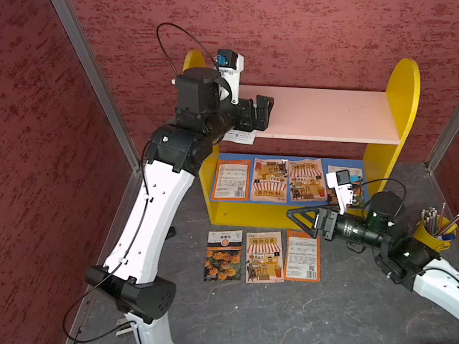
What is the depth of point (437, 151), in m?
1.19
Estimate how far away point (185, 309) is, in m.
0.87
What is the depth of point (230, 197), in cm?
94.0
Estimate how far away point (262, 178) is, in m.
0.99
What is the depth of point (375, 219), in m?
0.56
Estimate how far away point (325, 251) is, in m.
0.99
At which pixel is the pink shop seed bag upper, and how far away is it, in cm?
(263, 249), 98.4 cm
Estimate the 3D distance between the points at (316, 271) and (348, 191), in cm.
38.4
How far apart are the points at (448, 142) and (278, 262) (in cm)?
78.7
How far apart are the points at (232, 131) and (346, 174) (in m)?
0.28
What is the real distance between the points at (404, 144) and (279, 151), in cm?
58.1
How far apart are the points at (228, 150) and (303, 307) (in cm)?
66.1
